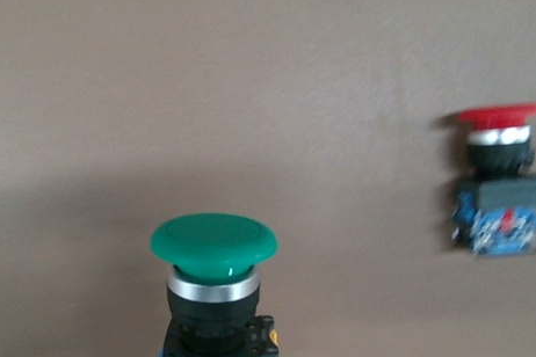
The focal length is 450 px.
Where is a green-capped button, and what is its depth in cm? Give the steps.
Position in the image: (212, 247)
Edges: (151, 248), (276, 248)
Size in the image = 276 - 151 = 125 px
Actual size: about 3.8 cm
Distance from the camera = focal length * actual size / size in the image = 450 * 3.8 / 125 = 13.7 cm
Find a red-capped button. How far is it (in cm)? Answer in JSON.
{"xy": [499, 117], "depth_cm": 22.1}
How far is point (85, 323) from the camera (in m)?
0.279
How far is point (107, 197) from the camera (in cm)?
26.3
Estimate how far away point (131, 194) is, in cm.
26.2
